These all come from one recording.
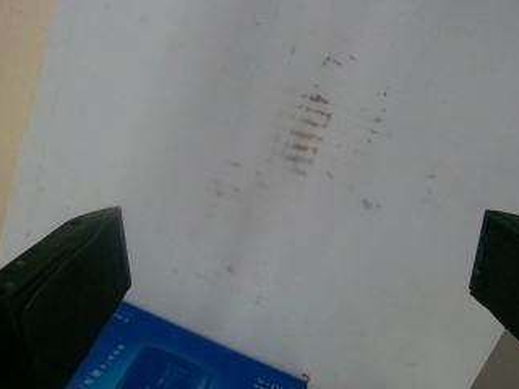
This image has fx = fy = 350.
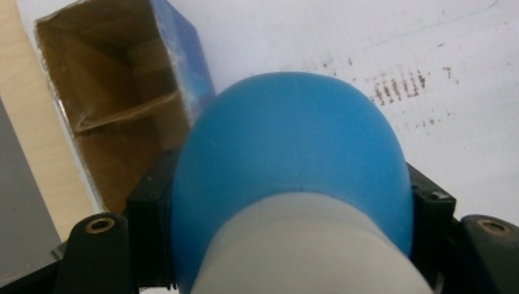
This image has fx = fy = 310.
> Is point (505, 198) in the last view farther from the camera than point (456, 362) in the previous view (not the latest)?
Yes.
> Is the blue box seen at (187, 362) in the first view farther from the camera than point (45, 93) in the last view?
No.
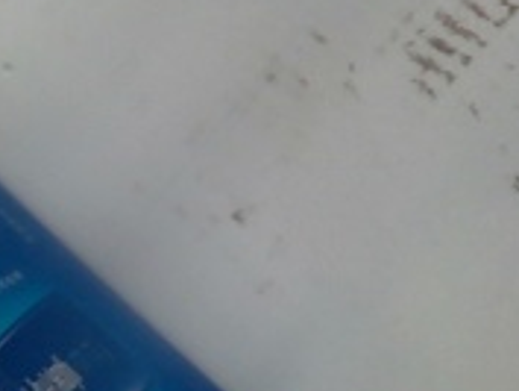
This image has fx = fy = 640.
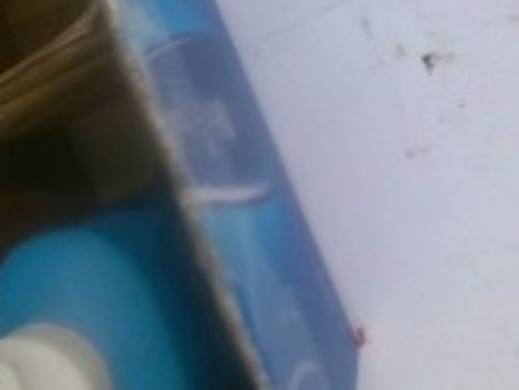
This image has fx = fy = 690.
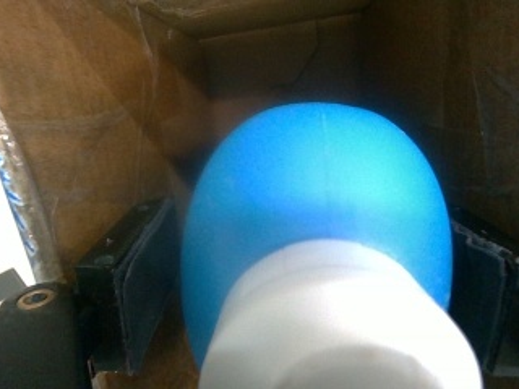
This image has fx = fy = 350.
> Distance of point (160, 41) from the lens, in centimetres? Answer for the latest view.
Approximately 13.3 centimeters.
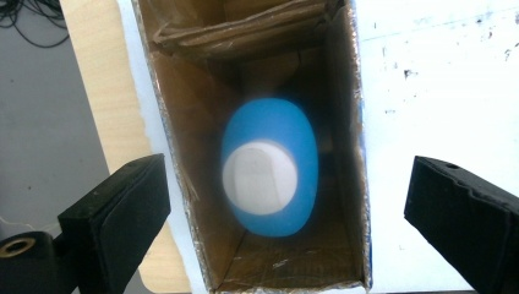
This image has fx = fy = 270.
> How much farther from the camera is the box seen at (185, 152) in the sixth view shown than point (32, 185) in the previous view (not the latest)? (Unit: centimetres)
9.4 centimeters.
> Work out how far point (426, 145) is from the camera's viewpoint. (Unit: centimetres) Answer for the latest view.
Approximately 28.1 centimeters.
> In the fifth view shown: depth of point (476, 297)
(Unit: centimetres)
Approximately 7.1 centimeters.
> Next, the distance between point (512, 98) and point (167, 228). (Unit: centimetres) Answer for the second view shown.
Approximately 47.9 centimeters.
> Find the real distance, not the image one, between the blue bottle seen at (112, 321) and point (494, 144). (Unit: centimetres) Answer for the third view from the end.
Approximately 21.3 centimeters.
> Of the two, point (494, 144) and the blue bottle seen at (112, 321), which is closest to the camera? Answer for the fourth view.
The blue bottle seen at (112, 321).
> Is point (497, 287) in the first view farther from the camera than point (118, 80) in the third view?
No.
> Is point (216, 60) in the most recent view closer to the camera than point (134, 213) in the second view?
No.
